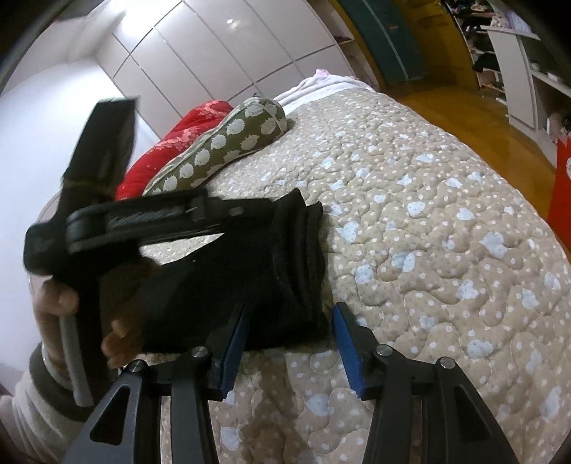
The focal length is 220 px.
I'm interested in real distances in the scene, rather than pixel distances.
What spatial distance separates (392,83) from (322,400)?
125.38 inches

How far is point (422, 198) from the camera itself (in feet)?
0.413

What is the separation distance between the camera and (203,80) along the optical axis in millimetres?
1559

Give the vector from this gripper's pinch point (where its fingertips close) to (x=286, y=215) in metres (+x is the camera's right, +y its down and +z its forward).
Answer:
(-0.002, -0.061, 0.016)

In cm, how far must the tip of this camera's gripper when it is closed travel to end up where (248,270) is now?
5.1

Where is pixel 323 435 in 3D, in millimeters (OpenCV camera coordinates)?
(17, 88, 78)

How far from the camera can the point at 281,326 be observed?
0.118 m

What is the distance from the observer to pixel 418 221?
119 millimetres

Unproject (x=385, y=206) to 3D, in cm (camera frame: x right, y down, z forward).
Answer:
(6.9, -3.3, 14.2)

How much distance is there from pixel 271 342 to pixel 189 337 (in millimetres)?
74

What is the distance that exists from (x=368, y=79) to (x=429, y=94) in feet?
2.378

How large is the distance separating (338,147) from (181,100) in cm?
241.4

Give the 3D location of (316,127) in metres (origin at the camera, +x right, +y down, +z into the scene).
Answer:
(0.051, -0.215, 0.331)

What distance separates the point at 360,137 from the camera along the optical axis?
212 millimetres

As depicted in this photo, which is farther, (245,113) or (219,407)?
(245,113)

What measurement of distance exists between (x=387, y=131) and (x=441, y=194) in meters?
0.125

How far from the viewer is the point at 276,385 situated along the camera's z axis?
0.353 ft

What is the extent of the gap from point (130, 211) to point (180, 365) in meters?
0.070

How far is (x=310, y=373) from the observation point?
0.340 ft

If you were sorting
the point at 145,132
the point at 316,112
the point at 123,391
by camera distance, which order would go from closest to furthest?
the point at 123,391
the point at 316,112
the point at 145,132

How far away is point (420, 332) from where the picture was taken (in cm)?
8.5

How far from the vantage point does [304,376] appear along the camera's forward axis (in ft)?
0.342

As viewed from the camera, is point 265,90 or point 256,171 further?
point 265,90

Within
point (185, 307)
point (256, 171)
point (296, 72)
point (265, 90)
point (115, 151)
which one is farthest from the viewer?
point (265, 90)

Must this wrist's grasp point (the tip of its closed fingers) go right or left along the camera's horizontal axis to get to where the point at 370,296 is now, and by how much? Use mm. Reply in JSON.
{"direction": "right", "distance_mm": 44}

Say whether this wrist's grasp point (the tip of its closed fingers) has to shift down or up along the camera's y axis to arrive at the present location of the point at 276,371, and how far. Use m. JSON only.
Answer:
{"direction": "down", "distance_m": 0.031}

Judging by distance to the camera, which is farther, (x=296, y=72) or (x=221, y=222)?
(x=296, y=72)
